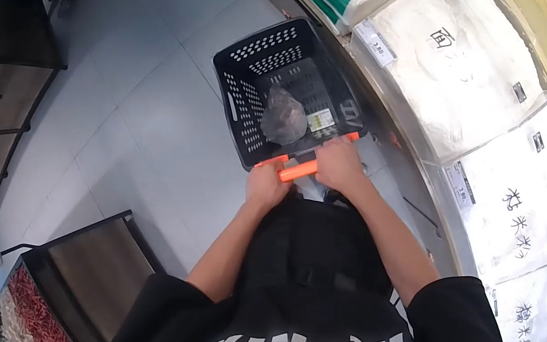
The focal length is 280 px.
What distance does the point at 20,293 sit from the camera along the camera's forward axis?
795 millimetres

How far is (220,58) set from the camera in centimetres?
94.7

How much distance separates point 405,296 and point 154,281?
1.232 feet

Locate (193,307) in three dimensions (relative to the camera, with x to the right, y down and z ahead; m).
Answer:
(-0.105, 0.181, 0.328)

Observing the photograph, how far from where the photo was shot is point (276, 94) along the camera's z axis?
4.131 feet

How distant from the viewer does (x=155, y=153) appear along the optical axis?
1.553 metres

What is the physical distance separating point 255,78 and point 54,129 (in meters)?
1.775

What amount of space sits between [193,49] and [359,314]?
5.173 ft

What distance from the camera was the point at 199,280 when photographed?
1.220ft

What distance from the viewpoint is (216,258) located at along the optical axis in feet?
1.356

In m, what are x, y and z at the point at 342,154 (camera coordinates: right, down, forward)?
(0.132, -0.032, 0.517)

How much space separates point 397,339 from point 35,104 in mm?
2855

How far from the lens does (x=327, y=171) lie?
0.527 meters

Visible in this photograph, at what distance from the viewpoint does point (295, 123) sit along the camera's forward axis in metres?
1.196

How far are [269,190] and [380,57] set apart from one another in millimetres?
357

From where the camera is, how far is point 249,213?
0.497m

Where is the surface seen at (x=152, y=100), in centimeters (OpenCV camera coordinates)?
(-72.4, -44.8, 155.6)
